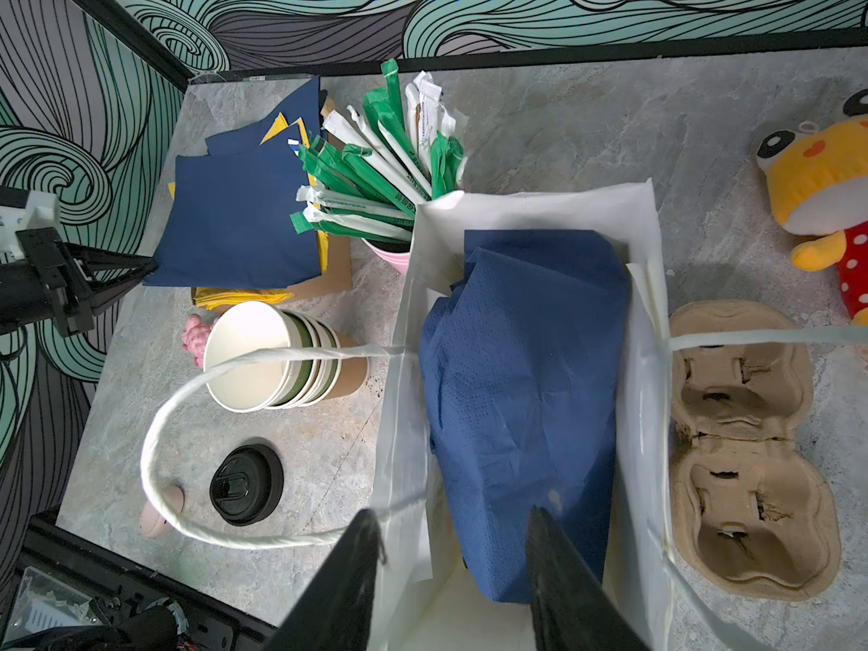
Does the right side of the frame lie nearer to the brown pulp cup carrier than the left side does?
yes
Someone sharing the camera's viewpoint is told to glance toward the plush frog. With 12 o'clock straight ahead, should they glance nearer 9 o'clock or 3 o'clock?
3 o'clock
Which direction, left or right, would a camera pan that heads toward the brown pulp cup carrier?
right
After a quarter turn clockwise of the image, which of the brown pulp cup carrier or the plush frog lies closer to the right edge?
the plush frog
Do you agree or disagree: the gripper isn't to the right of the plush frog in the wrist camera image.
agree
